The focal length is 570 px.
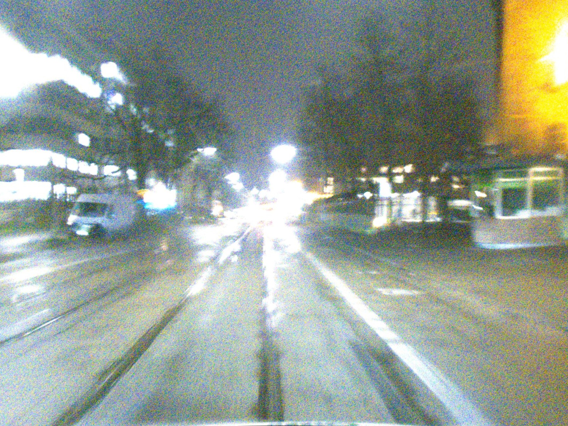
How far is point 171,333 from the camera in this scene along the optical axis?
728 cm

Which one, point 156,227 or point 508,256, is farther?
point 156,227

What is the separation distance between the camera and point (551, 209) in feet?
67.0

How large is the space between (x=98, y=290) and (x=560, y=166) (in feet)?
54.5

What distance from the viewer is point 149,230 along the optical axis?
149 ft

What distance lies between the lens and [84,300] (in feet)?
32.6

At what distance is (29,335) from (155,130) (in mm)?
37441

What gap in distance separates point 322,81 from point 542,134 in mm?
9694

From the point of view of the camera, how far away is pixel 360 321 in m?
8.05

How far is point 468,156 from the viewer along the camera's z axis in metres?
22.4

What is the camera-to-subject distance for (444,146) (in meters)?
53.9

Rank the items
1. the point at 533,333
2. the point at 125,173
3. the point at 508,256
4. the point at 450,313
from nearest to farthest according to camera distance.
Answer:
the point at 533,333 → the point at 450,313 → the point at 508,256 → the point at 125,173

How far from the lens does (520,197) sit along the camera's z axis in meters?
23.8

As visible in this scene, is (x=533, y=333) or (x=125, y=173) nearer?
(x=533, y=333)

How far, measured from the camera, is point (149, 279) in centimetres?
1301

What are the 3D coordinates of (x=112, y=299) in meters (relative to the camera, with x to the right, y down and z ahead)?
(-3.04, 1.45, 10.15)

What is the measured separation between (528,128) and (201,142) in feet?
90.2

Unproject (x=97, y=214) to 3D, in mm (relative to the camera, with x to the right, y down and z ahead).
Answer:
(-9961, 73, 30513)

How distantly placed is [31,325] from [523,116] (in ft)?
72.5

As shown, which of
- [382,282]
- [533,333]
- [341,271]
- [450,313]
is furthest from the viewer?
[341,271]

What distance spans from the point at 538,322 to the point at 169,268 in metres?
10.3

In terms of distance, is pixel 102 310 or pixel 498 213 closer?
pixel 102 310

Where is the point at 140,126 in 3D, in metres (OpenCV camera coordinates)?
(-10.63, -6.11, 42.46)
